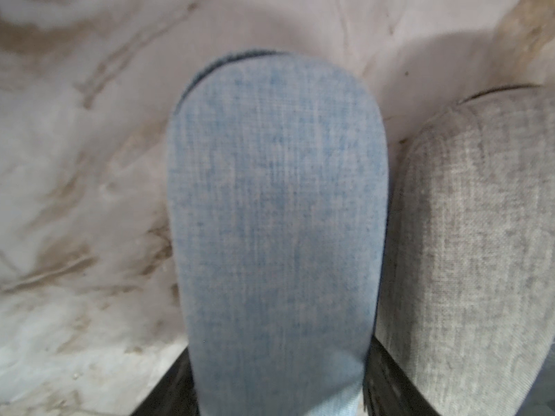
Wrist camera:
Q: Compute the depth of the point at (x=492, y=318) in camera coordinates.
A: Looking through the camera, the point at (x=492, y=318) is about 0.065m away.
Q: Compute the depth of the point at (x=164, y=353) in camera coordinates.
A: Looking through the camera, the point at (x=164, y=353) is about 0.094m away.
Q: Compute the depth of the point at (x=51, y=337) in camera coordinates.
A: Looking through the camera, the point at (x=51, y=337) is about 0.085m away.
Q: Compute the depth of the point at (x=26, y=327) in camera coordinates.
A: Looking through the camera, the point at (x=26, y=327) is about 0.082m away.
Q: Compute the depth of the point at (x=195, y=51) in camera coordinates.
A: Looking through the camera, the point at (x=195, y=51) is about 0.065m away.
Q: Compute the depth of the point at (x=529, y=273) in camera coordinates.
A: Looking through the camera, the point at (x=529, y=273) is about 0.063m away.
